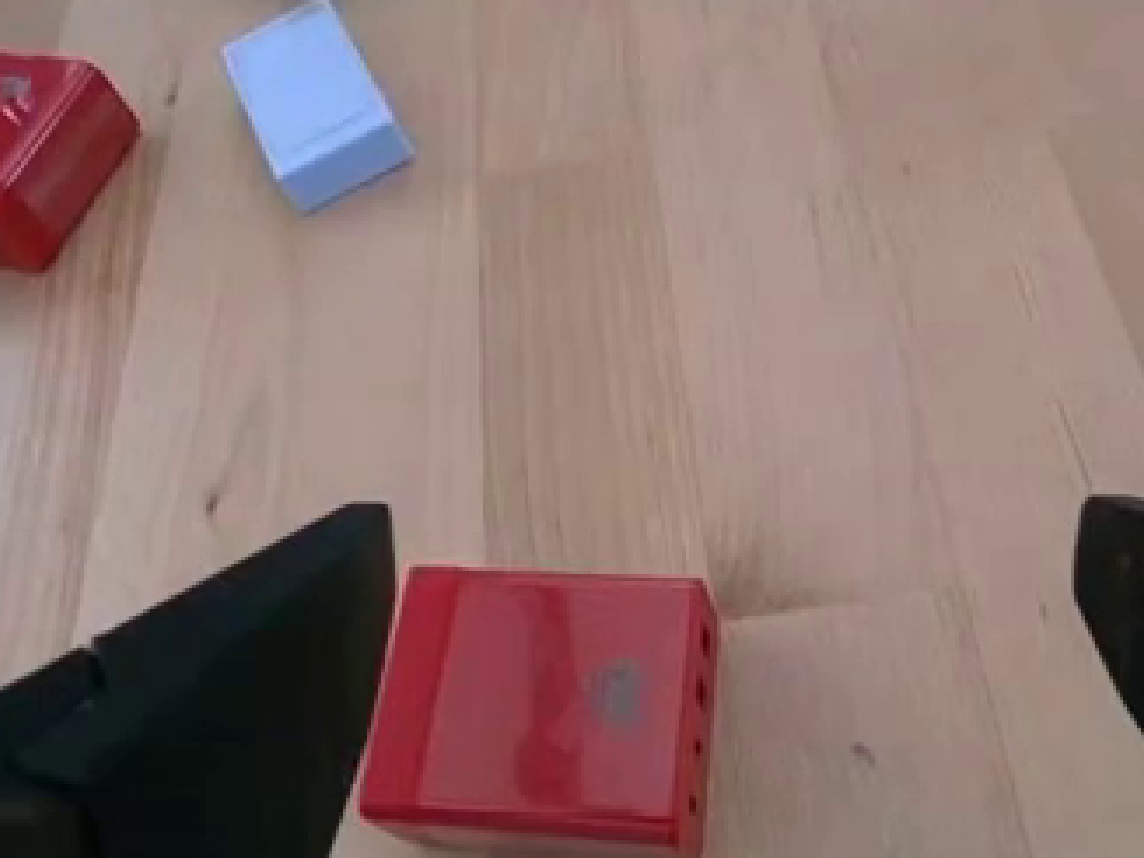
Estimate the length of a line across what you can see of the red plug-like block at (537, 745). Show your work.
Real span ~ 4.5 cm
Edges: (529, 850), (552, 575)
Span in the image = sqrt((552 - 529)**2 + (850 - 575)**2) = 276 px
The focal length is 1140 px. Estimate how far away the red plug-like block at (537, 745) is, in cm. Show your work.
Distance = focal length * real span / span in the image = 1140 * 4.5 / 276 = 18.6 cm
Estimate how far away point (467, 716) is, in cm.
19.3
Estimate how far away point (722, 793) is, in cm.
20.5
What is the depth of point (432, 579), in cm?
20.7
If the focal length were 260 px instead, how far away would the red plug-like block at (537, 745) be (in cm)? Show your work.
Distance = focal length * real span / span in the image = 260 * 4.5 / 276 = 4.2 cm
